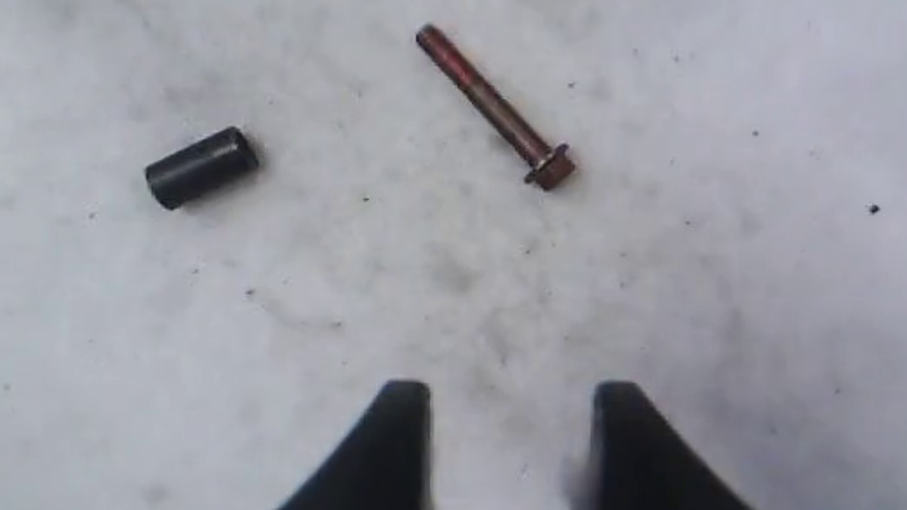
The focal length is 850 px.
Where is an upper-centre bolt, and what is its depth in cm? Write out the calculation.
Location: (495, 107)
Endpoints: (420, 48), (565, 180)
Span in the image = sqrt((565 - 420)^2 + (180 - 48)^2) = 196 px
Physical span: about 7.0 cm
Depth = focal length * physical span / span in the image = 850 * 7.0 / 196 = 30.4 cm
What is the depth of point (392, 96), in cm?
30.6
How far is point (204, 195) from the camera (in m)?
0.31
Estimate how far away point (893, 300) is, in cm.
30.6
